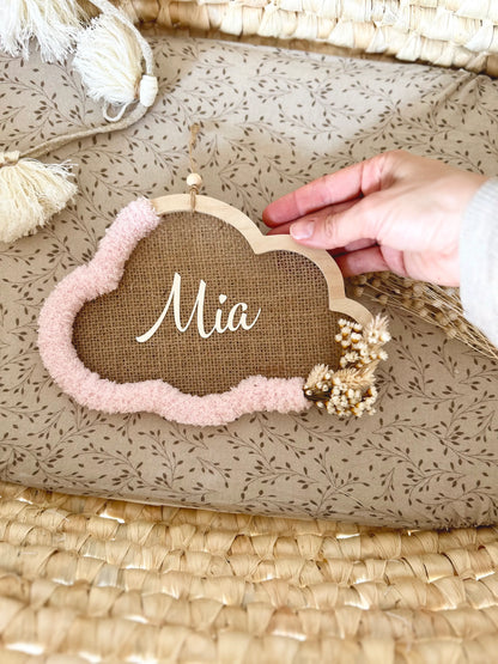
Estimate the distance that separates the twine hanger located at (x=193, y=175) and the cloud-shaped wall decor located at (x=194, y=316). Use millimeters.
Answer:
102 mm
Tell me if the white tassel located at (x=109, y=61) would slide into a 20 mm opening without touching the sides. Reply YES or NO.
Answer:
NO
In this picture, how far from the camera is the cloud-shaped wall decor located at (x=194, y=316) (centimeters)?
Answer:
60.3 cm
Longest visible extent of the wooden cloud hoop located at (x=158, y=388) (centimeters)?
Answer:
24.4 cm
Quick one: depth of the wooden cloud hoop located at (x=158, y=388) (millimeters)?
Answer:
597 mm
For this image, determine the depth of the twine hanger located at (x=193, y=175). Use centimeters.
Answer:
58.2 cm
